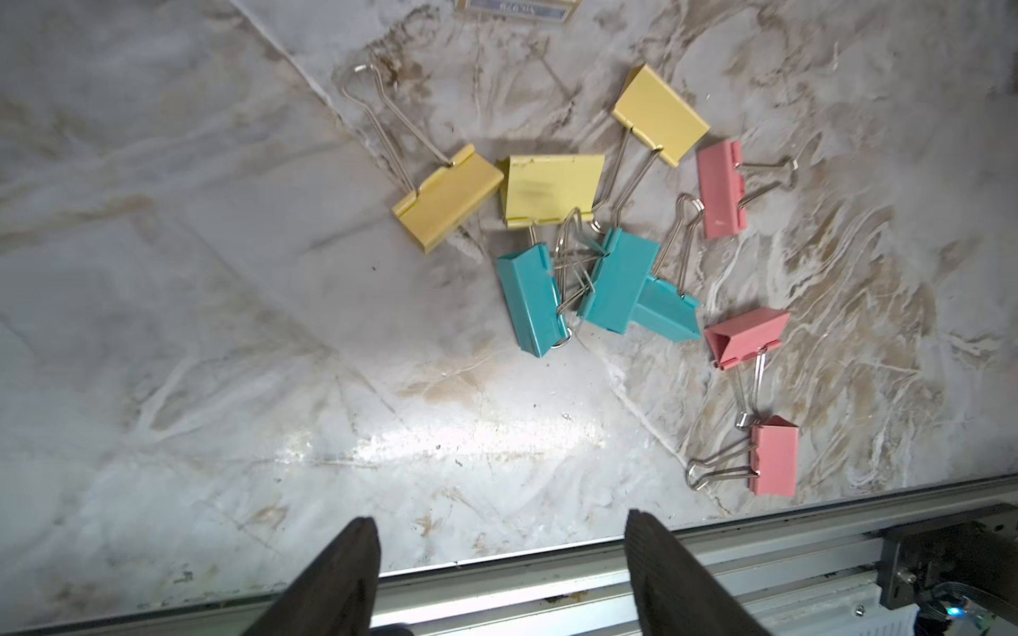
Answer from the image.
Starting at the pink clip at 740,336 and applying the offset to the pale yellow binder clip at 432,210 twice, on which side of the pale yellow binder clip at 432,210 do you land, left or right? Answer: left
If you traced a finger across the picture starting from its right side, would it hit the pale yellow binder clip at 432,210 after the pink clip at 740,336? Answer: yes
